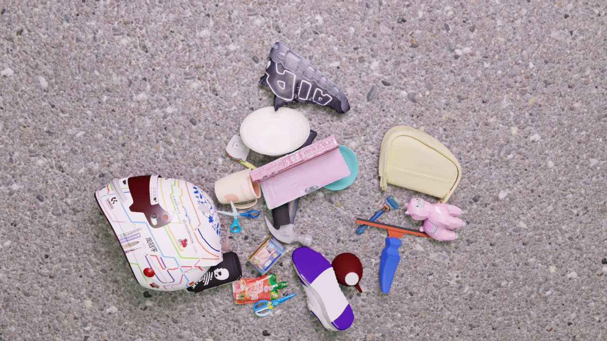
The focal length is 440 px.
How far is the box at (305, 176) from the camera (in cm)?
108.9
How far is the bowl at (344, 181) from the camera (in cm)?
116.3
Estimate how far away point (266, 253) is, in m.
1.15
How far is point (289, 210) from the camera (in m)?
1.15
